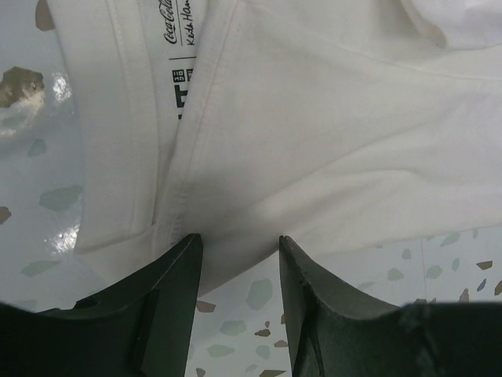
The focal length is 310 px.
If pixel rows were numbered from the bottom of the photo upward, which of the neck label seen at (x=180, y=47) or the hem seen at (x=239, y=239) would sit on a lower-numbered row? The hem.
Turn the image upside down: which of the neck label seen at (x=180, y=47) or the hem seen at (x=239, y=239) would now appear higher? The hem.
